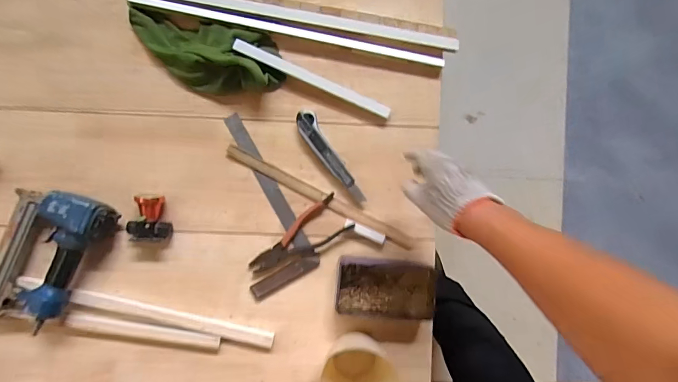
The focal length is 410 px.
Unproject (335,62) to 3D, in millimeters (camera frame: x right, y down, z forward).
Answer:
(-6, -233, 741)

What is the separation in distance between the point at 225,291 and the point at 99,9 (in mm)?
548

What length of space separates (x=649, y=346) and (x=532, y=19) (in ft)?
3.757

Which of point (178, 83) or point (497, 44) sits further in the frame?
point (497, 44)

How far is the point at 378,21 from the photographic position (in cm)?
72.6

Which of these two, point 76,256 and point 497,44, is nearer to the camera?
point 76,256

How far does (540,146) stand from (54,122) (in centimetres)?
121.5

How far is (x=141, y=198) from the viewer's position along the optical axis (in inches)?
26.86

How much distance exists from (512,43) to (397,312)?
0.901 meters

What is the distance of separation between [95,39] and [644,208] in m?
1.565

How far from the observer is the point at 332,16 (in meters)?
0.724

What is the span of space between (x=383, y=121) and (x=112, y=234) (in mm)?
518

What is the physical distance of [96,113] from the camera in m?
0.721

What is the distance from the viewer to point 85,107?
2.367 feet

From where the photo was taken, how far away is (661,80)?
1.307 metres

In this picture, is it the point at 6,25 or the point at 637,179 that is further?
the point at 637,179

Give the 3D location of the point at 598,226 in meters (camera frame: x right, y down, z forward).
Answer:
(0.866, 0.118, 1.358)

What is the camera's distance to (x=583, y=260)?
344mm

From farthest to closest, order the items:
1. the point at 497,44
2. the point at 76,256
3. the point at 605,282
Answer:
the point at 497,44
the point at 76,256
the point at 605,282

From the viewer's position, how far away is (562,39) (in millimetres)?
1202

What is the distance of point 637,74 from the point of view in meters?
1.309

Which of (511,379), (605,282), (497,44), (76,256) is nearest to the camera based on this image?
(605,282)

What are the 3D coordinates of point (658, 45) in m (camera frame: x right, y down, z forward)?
(1.003, -0.457, 1.276)
